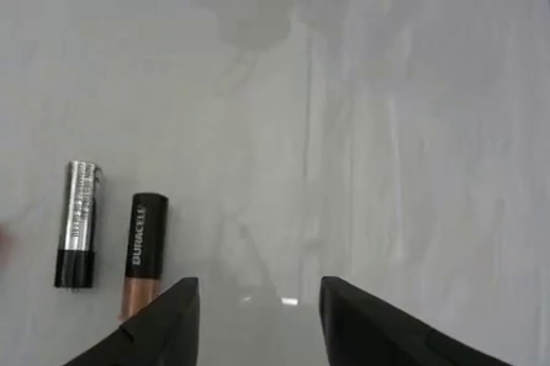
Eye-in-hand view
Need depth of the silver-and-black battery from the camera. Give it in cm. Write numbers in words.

fifteen centimetres

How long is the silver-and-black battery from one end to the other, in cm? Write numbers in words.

five centimetres

